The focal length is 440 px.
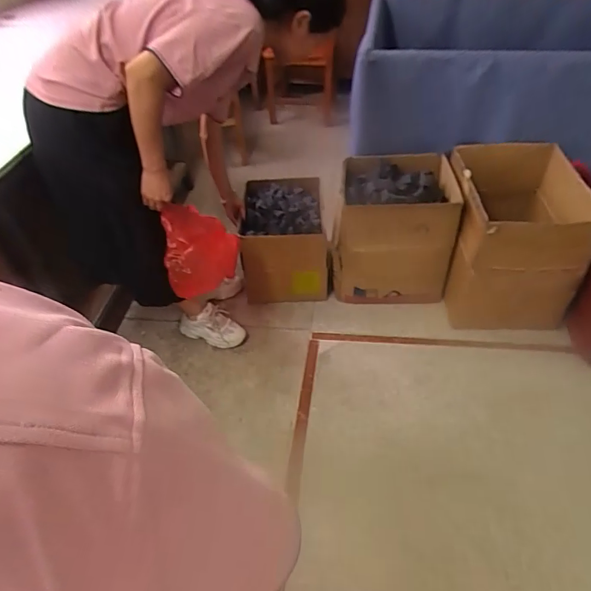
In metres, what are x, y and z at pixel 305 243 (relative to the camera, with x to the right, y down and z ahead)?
(0.038, -0.189, 1.572)

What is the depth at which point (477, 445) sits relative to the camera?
4.167 feet

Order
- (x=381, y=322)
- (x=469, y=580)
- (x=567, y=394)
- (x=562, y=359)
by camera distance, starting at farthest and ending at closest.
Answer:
(x=381, y=322)
(x=562, y=359)
(x=567, y=394)
(x=469, y=580)

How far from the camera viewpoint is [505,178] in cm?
166.6

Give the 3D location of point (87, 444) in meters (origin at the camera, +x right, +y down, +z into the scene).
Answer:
(-0.074, 0.053, 0.157)

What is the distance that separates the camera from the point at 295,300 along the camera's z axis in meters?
1.77

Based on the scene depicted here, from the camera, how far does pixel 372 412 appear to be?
1397 mm

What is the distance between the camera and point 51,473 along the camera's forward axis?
14.5cm

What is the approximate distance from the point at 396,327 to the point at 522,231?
23.51 inches

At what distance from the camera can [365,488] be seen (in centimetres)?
125.7

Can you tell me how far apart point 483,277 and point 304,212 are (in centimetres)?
67.7

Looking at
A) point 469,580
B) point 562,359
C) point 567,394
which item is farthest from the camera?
point 562,359

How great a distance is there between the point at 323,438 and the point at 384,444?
0.19 m

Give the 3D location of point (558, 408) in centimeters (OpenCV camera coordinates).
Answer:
(77.6, 33.3, 127.7)

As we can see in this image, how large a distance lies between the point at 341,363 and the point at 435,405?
13.31 inches

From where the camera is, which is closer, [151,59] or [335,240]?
[151,59]

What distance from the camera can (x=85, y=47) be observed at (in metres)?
0.94

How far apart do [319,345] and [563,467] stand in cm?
80.9

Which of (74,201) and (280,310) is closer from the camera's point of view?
(74,201)

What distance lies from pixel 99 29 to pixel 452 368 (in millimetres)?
1335

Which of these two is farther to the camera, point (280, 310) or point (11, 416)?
point (280, 310)

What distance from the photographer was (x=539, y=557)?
1072mm

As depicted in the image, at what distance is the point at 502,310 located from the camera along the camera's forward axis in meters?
1.48
